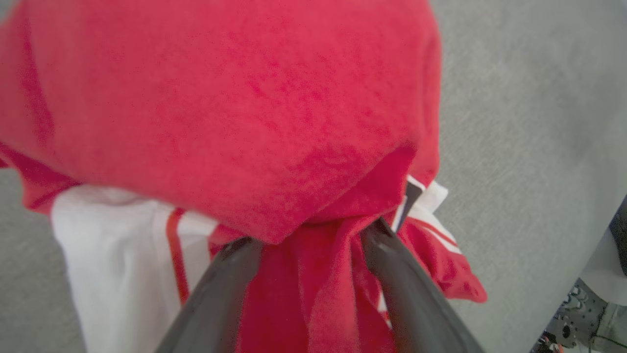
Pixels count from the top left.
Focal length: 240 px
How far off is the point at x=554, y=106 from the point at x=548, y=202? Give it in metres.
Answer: 0.077 meters
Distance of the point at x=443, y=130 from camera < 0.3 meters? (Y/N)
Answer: Y
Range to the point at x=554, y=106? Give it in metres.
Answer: 0.180 meters
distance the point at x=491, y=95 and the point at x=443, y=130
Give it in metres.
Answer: 0.051 meters
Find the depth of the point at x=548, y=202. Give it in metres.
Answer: 0.170 meters
